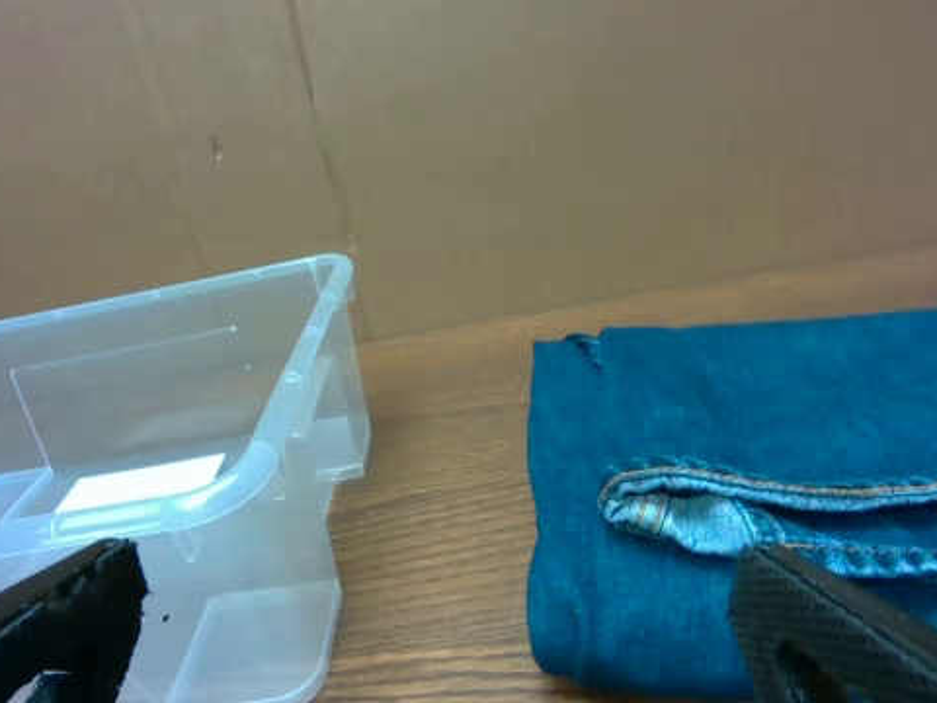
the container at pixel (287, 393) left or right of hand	left
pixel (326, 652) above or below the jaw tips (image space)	below
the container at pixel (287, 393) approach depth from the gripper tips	6.9 inches
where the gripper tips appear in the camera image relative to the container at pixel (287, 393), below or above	below
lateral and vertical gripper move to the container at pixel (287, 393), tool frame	left by 2.6 inches / down by 2.5 inches
